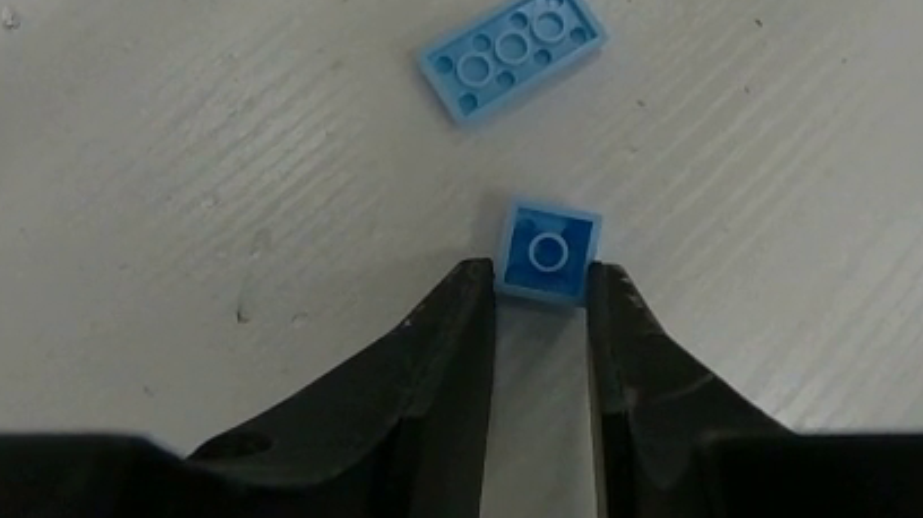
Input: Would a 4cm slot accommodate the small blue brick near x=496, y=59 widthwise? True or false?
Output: true
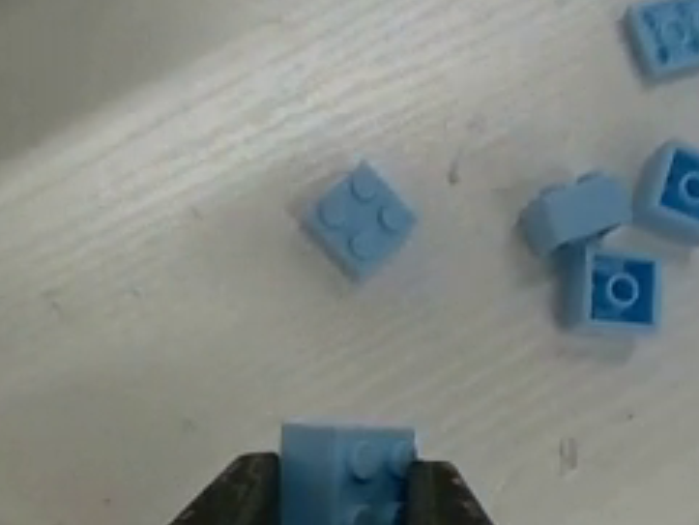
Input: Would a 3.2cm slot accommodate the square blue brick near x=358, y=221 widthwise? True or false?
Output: true
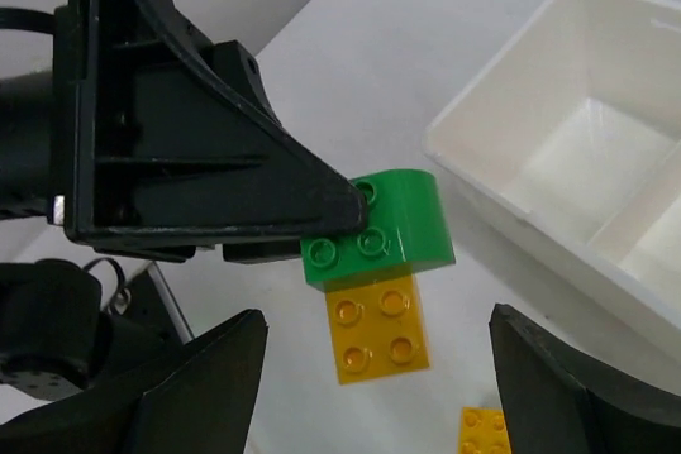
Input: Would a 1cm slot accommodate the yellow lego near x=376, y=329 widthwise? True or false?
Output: false
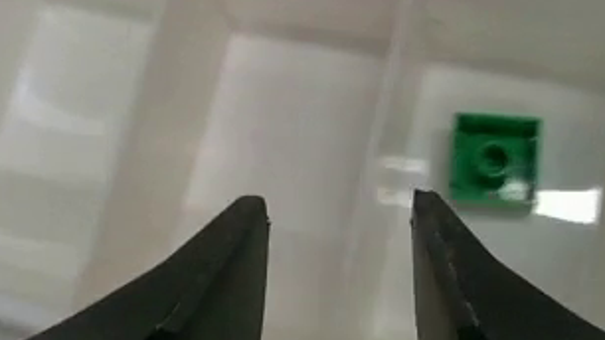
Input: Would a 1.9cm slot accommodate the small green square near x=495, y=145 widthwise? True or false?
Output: false
